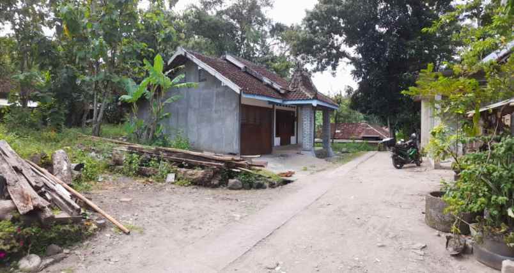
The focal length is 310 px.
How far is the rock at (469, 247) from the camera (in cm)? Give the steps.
Edges: (470, 238), (469, 254)
True span: about 21.1 cm
Apparent span = sqrt((470 - 469)^2 + (254 - 238)^2) = 16 px
Depth = focal length * true span / apparent span = 310 * 21.1 / 16 = 408.8 cm
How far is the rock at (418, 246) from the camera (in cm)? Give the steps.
Edges: (411, 246), (426, 246)
True span: about 20.4 cm
Apparent span = 426 - 411 = 15 px
Depth = focal length * true span / apparent span = 310 * 20.4 / 15 = 421.6 cm
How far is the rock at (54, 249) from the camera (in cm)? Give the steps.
Edges: (45, 253), (62, 249)
True span: about 22.3 cm
Apparent span = sqrt((62 - 45)^2 + (253 - 249)^2) = 17 px
Depth = focal length * true span / apparent span = 310 * 22.3 / 17 = 406.6 cm
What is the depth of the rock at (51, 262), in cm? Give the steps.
Edges: (39, 268), (67, 254)
True span: about 37.2 cm
Apparent span = sqrt((67 - 39)^2 + (268 - 254)^2) = 31 px
Depth = focal length * true span / apparent span = 310 * 37.2 / 31 = 372.0 cm
